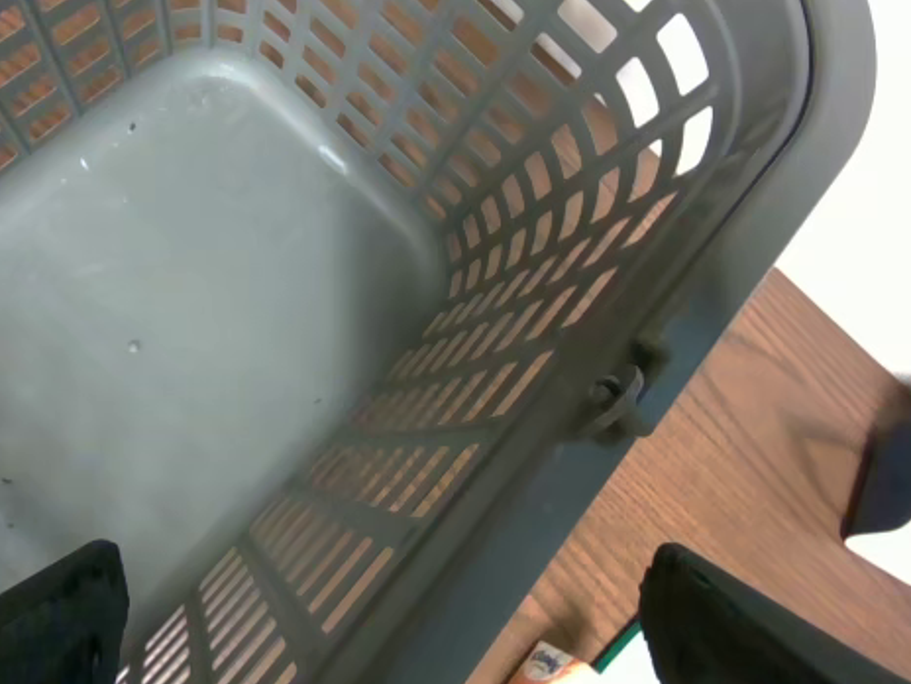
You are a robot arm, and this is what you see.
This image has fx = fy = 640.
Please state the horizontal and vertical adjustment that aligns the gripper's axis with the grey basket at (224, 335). Left 9.0 cm, down 8.3 cm.
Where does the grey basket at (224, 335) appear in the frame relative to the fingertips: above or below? Above.
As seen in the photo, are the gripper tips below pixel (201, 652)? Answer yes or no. No.
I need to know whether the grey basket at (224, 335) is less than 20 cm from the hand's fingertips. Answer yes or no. No.
